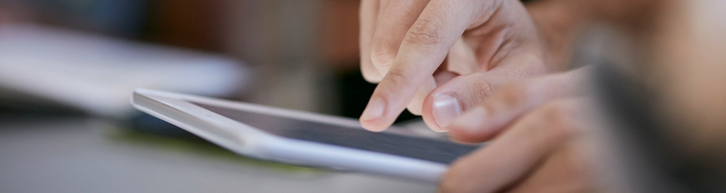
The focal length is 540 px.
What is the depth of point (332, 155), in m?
0.228
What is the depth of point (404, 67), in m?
0.325
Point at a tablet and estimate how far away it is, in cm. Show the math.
Location: (303, 135)
Edges: (131, 103), (477, 146)
Apparent size = √((477 - 131)² + (146 - 103)²) = 349 px
Real size ≈ 17.0 cm
Depth = focal length · real size / apparent size = 540 · 17.0 / 349 = 26.3 cm
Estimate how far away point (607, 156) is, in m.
0.216
